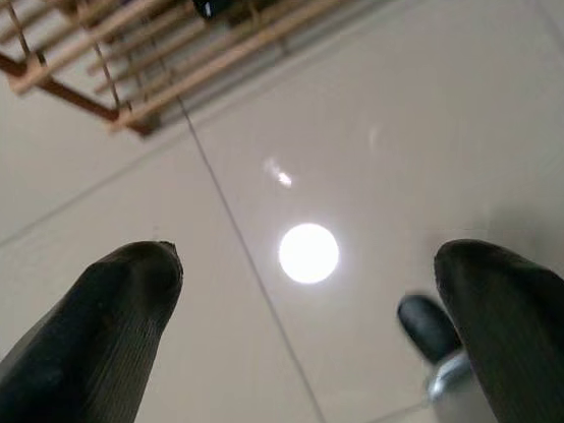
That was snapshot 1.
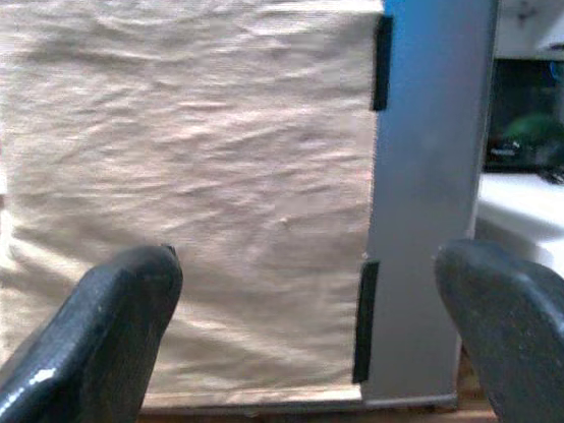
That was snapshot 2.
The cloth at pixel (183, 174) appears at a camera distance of 345 millimeters.
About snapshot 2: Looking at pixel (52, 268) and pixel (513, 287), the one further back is pixel (52, 268).
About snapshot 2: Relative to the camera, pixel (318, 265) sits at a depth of 374 millimeters.
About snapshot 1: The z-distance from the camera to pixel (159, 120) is 779 millimeters.
